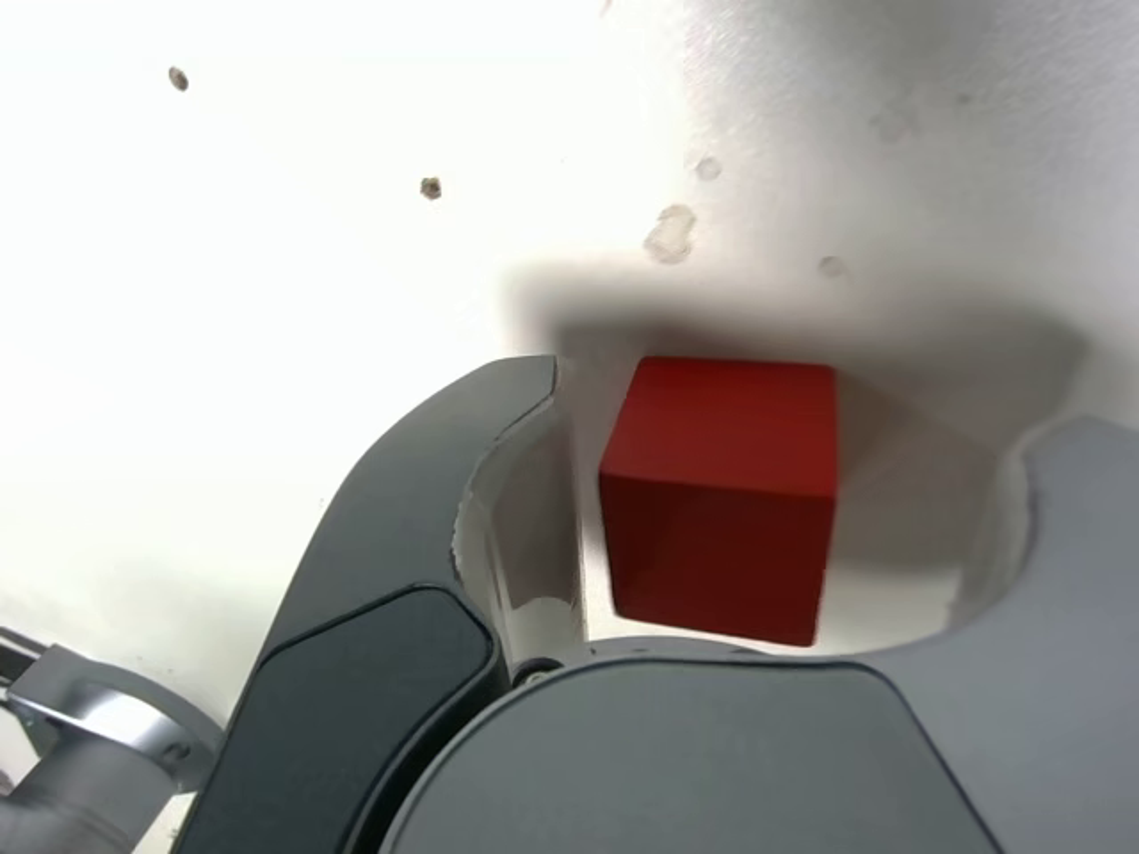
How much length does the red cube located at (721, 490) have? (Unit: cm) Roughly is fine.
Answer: 5 cm
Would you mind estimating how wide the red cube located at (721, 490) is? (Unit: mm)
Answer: 38 mm
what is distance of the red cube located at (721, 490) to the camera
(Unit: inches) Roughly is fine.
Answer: 4 in
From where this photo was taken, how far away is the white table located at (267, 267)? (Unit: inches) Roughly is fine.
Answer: 7 in
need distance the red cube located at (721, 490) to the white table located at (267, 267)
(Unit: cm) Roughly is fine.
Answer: 12 cm
